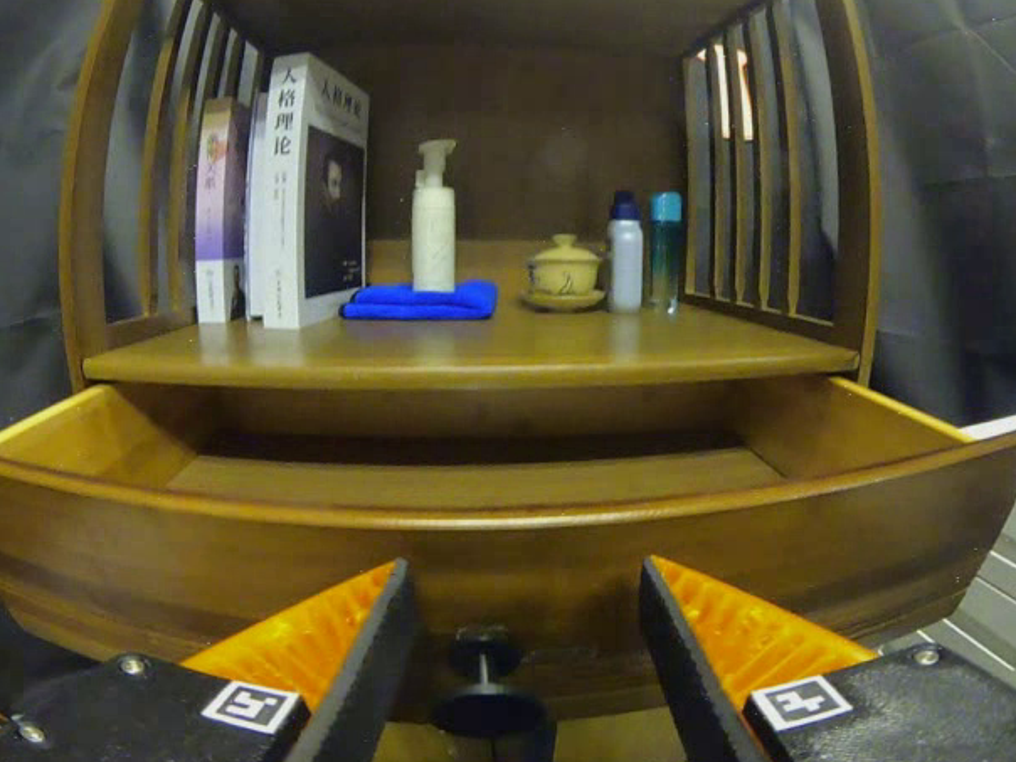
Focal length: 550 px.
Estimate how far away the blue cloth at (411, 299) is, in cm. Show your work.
Physical span ≈ 13.9 cm
Opposite edges: (350, 299), (497, 299)
Span in pixels = 497 - 350 = 147 px
Distance from the camera = focal length × physical span / span in pixels = 550 × 13.9 / 147 = 52.0 cm
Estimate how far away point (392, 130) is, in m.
0.623
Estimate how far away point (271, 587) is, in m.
0.149
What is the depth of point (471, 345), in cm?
37.4
